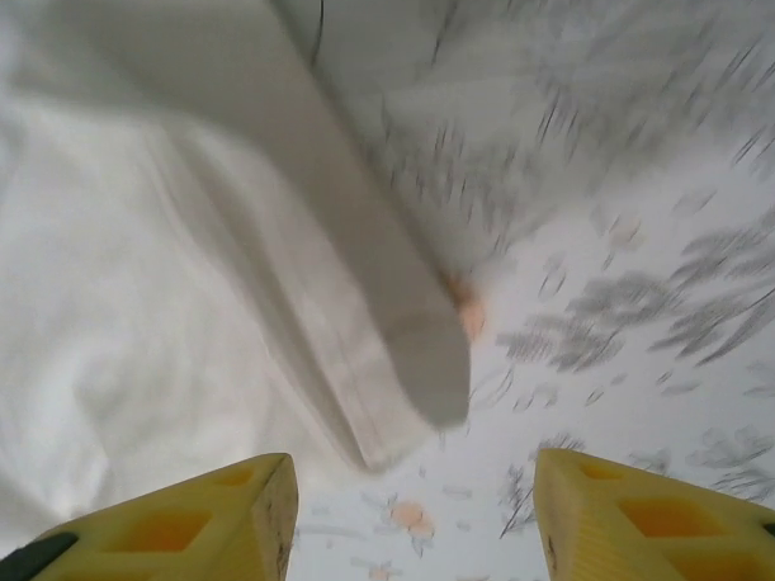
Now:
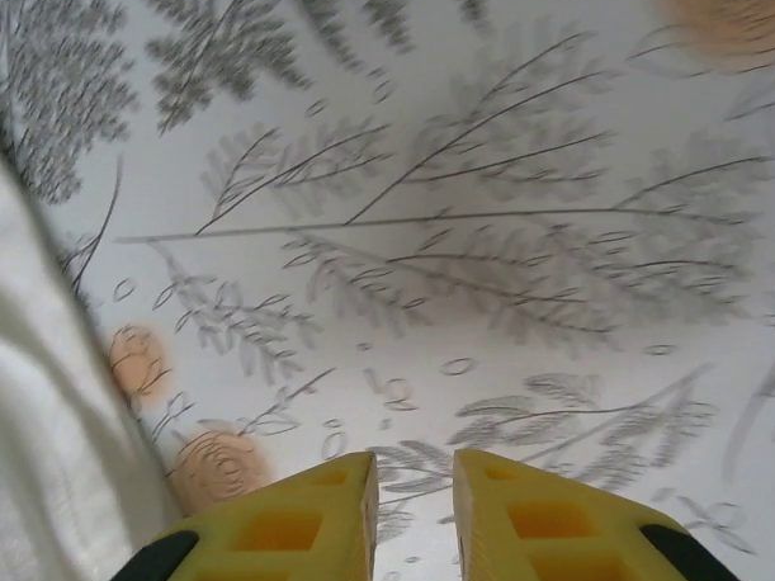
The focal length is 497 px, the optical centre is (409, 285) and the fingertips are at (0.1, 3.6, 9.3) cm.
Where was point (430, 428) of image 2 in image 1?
[654, 264]
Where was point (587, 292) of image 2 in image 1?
out of view
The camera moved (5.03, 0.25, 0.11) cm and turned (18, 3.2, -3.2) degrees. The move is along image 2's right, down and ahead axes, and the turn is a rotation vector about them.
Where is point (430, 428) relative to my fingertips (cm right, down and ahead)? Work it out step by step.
In image 1: (654, 264)
Lens distortion: small
With the camera's turn undone = (654, 264) rotated by (-18, -3.2, 3.2) degrees = (626, 435)
Shift in x = 626 − 430 = 196 px
Pixels from centre = 626 − 409 = 217 px
Depth = (focal length × move right − pixels from centre × move ahead) ÷ shift = (497 × 5.03 − 217 × 0.11) ÷ 196 = (2499.91 − 23.87) ÷ 196 = 2476.04 ÷ 196 = 12.6 cm
Right of the camera = (x − centre x) × depth ÷ focal length = (430 − 409) × 12.6 ÷ 497 = 0.5 cm
Down from the camera = (y − centre y) × depth ÷ focal length = (428 − 285) × 12.6 ÷ 497 = 3.6 cm
From the fingertips = (right, down, depth) − fingertips = (0.5, 3.6, 12.6) − (0.1, 3.6, 9.3) = (0.4, 0.0, 3.3) cm
Between the fingers? no
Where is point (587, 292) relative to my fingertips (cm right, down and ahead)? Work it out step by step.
In image 1: out of view, so can't triangulate
Depth ≈ 11.5 cm
Right of the camera = (x − centre x) × depth ÷ focal length = (587 − 409) × 11.5 ÷ 497 = 4.1 cm
Down from the camera = (y − centre y) × depth ÷ focal length = (292 − 285) × 11.5 ÷ 497 = 0.2 cm
From the fingertips = (right, down, depth) − fingertips = (4.1, 0.2, 11.5) − (0.1, 3.6, 9.3) = (4.0, -3.4, 2.2) cm
Between the fingers? no
